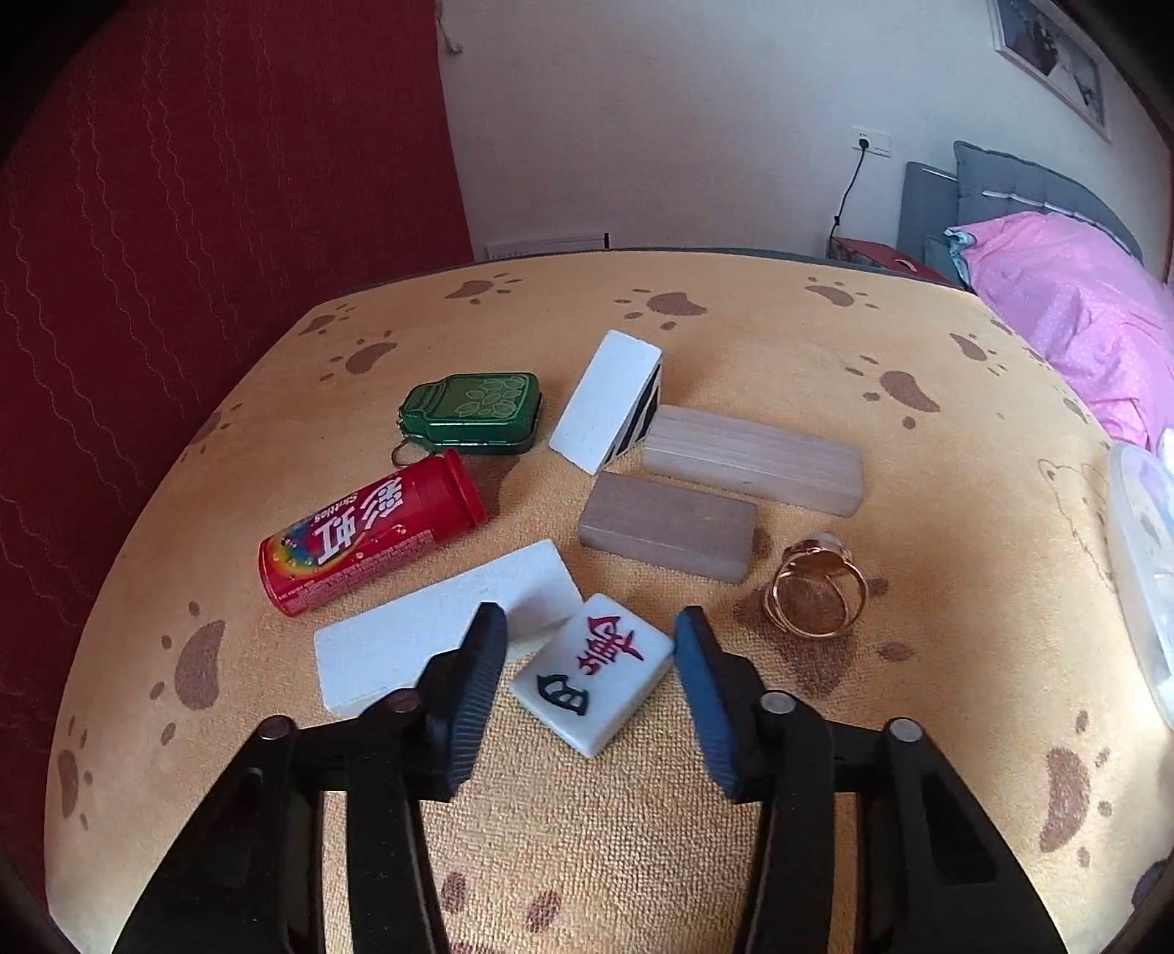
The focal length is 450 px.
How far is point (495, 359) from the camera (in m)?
0.26
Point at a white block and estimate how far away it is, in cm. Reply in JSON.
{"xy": [373, 654], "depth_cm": 12.3}
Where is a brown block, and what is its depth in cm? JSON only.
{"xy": [662, 525], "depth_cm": 15.0}
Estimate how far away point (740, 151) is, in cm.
105.0
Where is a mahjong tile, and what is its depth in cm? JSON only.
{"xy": [585, 684], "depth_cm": 11.1}
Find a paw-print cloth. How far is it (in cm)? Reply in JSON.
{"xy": [515, 856], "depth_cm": 9.4}
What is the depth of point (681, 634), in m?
0.11
